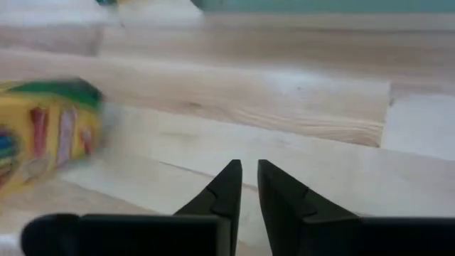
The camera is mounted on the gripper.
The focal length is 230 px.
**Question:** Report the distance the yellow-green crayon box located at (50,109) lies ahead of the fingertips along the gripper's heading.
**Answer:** That'd be 6.9 cm.

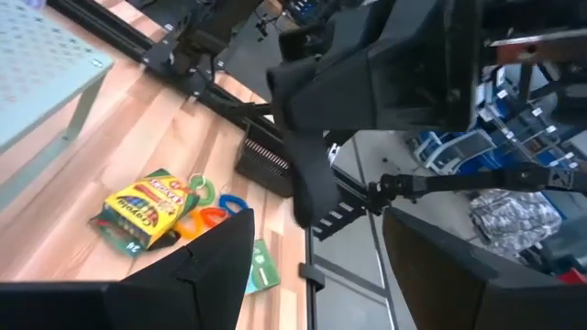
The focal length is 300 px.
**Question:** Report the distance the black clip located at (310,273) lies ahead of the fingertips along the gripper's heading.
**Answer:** That'd be 33.4 cm.

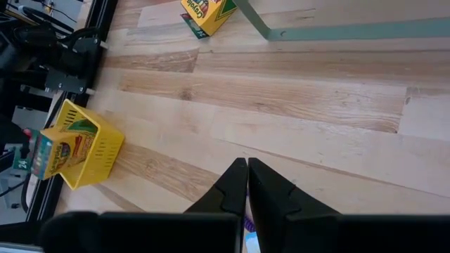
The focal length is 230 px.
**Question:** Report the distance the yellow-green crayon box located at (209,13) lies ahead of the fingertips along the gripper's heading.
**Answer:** That'd be 25.6 cm.

